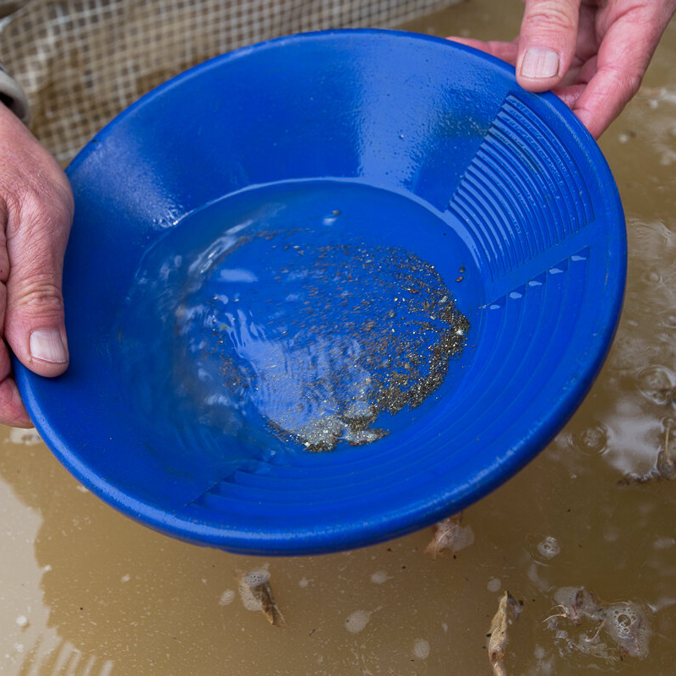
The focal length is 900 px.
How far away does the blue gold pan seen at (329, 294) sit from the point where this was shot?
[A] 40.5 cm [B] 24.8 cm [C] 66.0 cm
A

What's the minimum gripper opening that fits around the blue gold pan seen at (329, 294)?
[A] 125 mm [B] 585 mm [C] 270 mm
C

